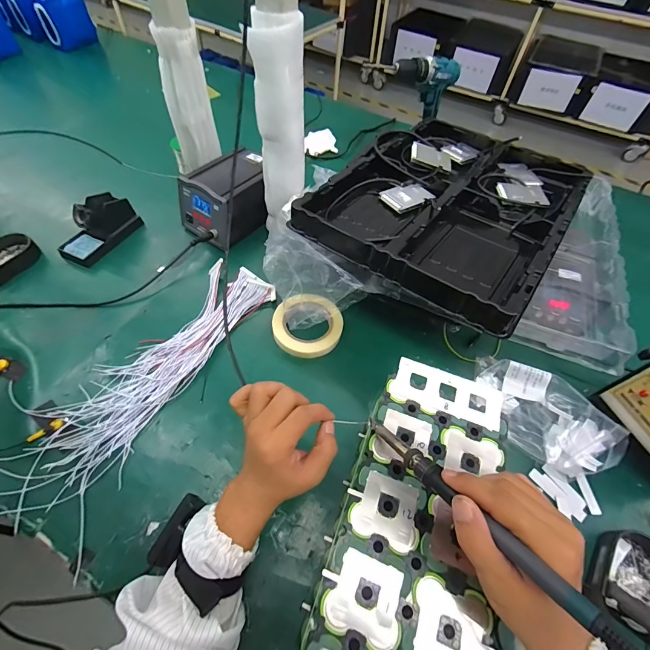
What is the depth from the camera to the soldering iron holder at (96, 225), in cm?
67.7
